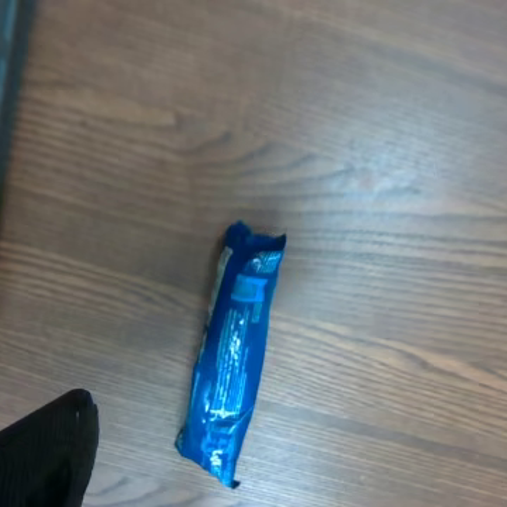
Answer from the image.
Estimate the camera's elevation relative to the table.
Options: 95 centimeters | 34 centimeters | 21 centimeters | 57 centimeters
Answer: 34 centimeters
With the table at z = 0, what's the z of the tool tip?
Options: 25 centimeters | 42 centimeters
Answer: 25 centimeters
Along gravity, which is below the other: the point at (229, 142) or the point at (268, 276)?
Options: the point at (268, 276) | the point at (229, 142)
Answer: the point at (229, 142)
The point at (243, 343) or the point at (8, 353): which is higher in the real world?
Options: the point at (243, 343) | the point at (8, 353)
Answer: the point at (243, 343)
